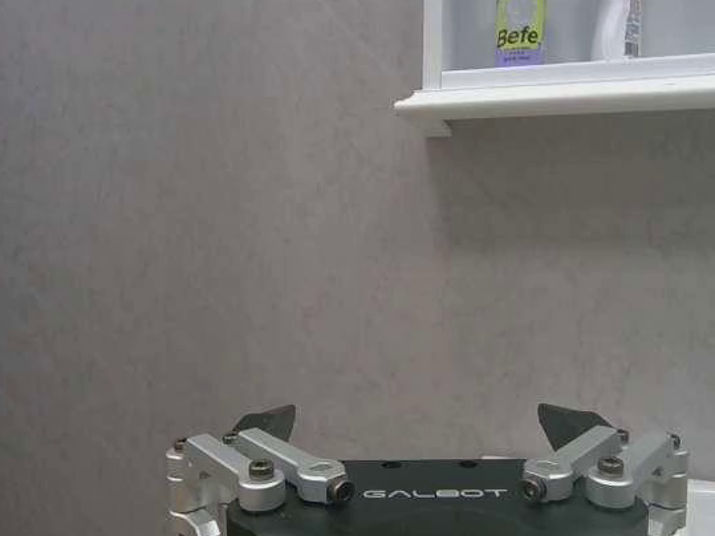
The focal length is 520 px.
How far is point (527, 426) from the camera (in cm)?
59.3
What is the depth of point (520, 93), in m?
0.451
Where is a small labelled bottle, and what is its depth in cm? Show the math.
Pixel: (523, 3)
Endpoints: (496, 17), (545, 17)
Size in pixels = 545 − 496 = 49 px
True size ≈ 4.5 cm
Distance from the camera = focal length × true size / size in pixels = 520 × 4.5 / 49 = 47.8 cm
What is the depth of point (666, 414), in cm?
55.0
